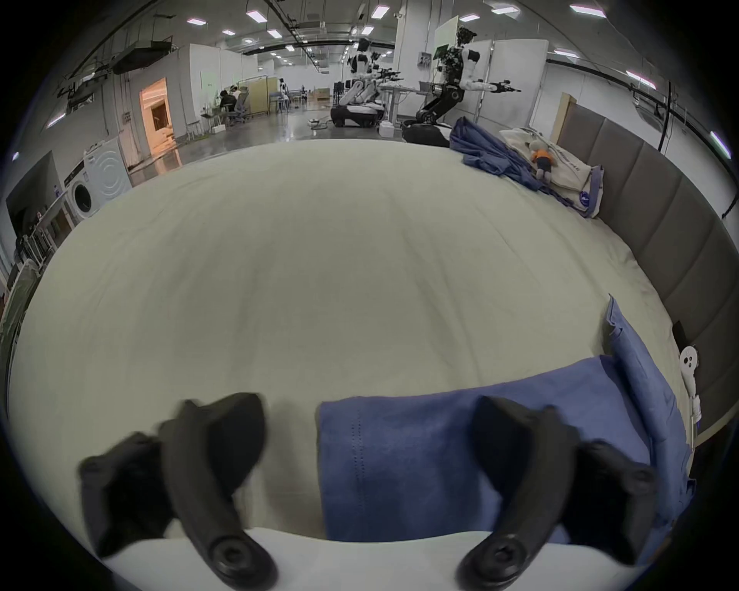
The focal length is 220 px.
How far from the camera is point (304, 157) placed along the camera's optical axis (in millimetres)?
348

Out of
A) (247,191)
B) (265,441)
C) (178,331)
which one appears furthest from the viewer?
(247,191)

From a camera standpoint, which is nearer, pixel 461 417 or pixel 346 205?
pixel 461 417

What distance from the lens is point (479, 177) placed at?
36.3 cm

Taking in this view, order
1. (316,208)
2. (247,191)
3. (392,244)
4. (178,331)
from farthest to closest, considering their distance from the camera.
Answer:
(247,191), (316,208), (392,244), (178,331)

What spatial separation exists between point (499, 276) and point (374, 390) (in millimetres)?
149

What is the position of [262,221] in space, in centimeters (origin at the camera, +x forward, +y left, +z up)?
(20.1, 11.1, 7.8)

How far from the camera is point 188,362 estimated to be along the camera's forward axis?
0.105 meters

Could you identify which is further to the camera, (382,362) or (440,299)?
(440,299)

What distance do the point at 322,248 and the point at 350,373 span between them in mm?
108

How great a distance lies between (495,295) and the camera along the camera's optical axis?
6.34 inches

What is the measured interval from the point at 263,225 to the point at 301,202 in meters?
0.056

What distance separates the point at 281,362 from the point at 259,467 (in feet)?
0.199

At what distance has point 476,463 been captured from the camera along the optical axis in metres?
0.077

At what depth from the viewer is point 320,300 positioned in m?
0.145

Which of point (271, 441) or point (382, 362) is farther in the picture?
point (382, 362)

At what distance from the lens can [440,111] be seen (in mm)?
1532

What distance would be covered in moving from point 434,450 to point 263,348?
109mm

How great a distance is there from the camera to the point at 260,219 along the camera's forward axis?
0.668 feet

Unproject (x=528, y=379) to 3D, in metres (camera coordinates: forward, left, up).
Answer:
(0.112, -0.104, -0.054)

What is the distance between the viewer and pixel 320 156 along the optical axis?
350 millimetres

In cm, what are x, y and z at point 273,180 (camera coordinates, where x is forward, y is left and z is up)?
(27.2, 14.2, 17.1)

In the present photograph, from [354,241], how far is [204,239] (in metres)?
0.160
